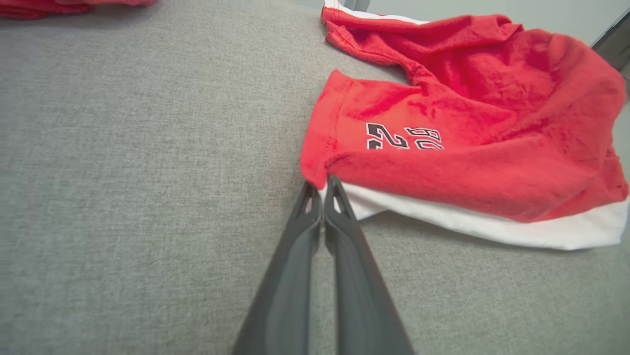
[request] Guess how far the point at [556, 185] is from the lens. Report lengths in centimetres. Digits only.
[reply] 15.2
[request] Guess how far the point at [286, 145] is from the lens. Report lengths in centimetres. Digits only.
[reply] 15.0
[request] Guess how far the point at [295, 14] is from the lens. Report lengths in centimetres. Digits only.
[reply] 28.3
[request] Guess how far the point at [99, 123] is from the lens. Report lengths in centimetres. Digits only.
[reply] 12.6
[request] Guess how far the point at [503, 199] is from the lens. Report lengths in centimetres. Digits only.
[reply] 14.3
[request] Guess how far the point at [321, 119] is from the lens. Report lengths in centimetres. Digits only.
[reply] 14.9
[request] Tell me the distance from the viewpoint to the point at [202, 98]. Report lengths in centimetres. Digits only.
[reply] 15.5
